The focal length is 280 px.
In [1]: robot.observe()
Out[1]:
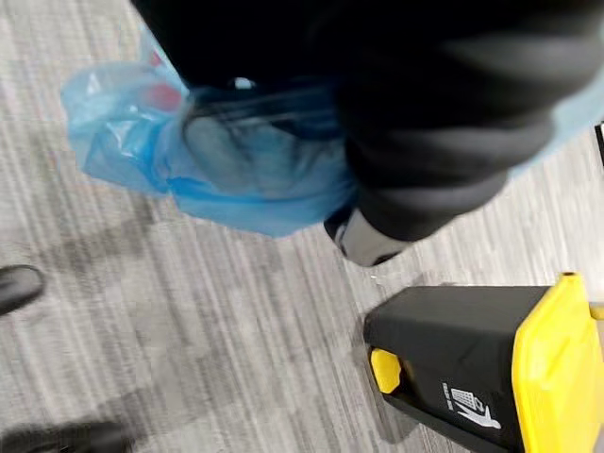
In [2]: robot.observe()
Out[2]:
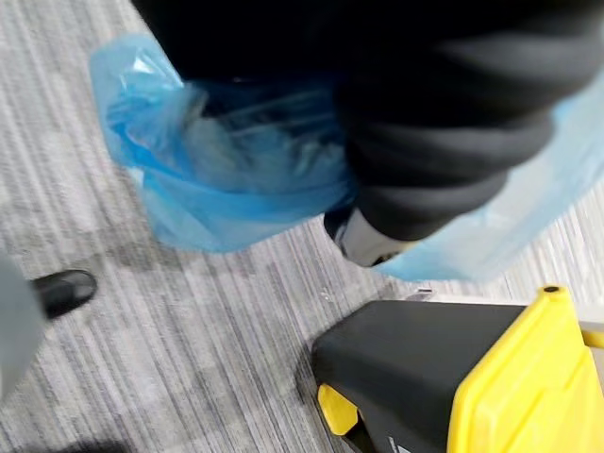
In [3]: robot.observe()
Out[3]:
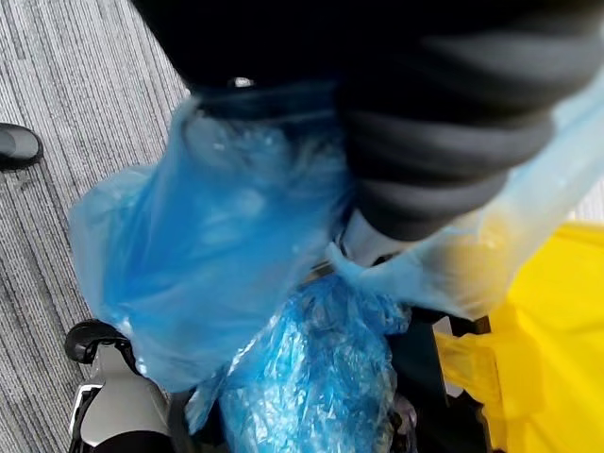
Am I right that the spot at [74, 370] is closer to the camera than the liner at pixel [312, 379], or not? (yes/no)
no

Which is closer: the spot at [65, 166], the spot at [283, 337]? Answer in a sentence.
Of the two, the spot at [65, 166] and the spot at [283, 337], the one nearest the camera is the spot at [283, 337].

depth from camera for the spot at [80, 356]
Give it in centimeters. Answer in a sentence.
The range from the camera to the spot at [80, 356] is 49.1 cm.

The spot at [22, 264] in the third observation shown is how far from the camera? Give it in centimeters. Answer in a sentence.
The image puts the spot at [22, 264] in the third observation shown at a depth of 46.8 cm.

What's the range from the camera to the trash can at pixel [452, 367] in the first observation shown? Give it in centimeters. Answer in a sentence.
The camera's distance to the trash can at pixel [452, 367] in the first observation shown comes out to 57.6 cm.

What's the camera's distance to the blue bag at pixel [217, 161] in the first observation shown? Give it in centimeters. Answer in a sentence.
The camera's distance to the blue bag at pixel [217, 161] in the first observation shown comes out to 9.5 cm.

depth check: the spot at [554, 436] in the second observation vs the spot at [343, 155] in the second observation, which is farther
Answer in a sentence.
For the spot at [554, 436] in the second observation versus the spot at [343, 155] in the second observation, the deeper object is the spot at [554, 436] in the second observation.

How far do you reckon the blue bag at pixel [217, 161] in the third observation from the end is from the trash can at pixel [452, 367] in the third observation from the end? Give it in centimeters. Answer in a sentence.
The distance separating the blue bag at pixel [217, 161] in the third observation from the end and the trash can at pixel [452, 367] in the third observation from the end is roughly 64.5 cm.

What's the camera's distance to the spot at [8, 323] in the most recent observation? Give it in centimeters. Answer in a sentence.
The depth of the spot at [8, 323] in the most recent observation is 46.3 cm.

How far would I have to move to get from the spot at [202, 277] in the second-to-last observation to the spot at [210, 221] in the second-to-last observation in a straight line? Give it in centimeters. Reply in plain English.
Straight-line distance, the spot at [202, 277] in the second-to-last observation to the spot at [210, 221] in the second-to-last observation: 51.9 cm.

